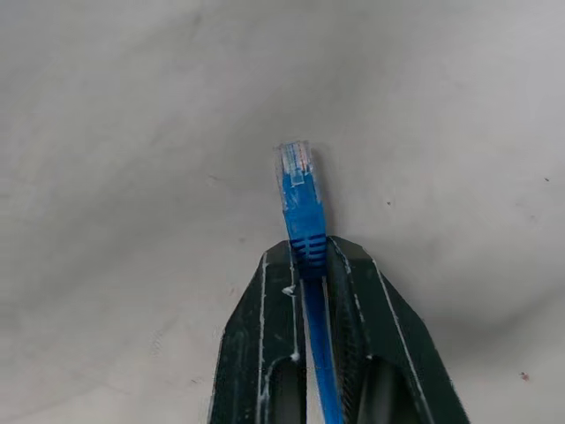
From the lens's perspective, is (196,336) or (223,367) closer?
(223,367)

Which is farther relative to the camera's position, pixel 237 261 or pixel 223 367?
pixel 237 261

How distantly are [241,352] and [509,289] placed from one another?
0.08 meters

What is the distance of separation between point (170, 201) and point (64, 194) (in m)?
0.04

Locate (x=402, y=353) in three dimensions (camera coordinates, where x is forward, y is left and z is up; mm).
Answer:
(61, -22, -25)

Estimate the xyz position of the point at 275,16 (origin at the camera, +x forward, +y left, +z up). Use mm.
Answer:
(118, 1, 67)

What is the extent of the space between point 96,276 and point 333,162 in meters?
0.08

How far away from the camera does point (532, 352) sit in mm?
90

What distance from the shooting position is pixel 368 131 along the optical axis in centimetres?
10.9

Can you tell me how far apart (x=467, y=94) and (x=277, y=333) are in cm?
9.5

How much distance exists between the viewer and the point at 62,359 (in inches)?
4.15

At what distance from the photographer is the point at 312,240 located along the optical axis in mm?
93

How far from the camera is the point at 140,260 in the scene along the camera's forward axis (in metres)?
0.11

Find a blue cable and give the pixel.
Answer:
(302, 198)

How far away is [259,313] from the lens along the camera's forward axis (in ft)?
0.22

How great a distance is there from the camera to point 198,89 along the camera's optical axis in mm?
116

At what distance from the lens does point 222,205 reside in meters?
0.11
